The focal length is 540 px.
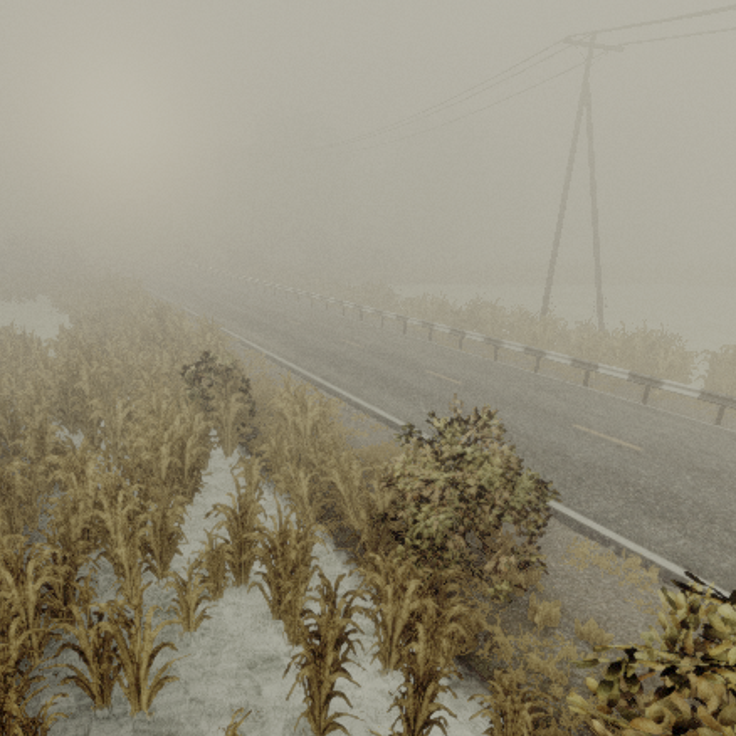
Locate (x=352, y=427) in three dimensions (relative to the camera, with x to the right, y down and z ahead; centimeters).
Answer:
(-47, 158, 1373)

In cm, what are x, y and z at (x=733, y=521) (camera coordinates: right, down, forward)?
(616, 269, 980)

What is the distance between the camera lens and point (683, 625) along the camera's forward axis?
413 cm

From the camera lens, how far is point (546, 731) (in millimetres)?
5571

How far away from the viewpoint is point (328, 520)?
937 cm

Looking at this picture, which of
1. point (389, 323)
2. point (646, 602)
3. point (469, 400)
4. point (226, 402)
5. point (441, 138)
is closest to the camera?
point (646, 602)

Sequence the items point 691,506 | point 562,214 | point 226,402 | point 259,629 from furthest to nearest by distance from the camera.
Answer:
1. point 562,214
2. point 226,402
3. point 691,506
4. point 259,629

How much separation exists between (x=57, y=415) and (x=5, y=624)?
10.3 meters

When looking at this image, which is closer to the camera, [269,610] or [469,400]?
[269,610]

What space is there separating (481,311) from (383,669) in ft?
64.8

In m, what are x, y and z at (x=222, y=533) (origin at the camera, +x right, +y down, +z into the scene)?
(-2.67, 3.04, 9.31)

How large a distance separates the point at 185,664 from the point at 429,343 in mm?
18909

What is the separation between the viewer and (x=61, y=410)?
506 inches

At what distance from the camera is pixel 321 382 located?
1755cm

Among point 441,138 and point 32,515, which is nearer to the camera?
point 32,515

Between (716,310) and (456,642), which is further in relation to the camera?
(716,310)

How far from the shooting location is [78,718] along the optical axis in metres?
5.36

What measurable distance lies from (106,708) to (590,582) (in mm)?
6880

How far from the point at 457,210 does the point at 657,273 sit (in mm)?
23562

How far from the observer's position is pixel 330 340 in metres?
23.5
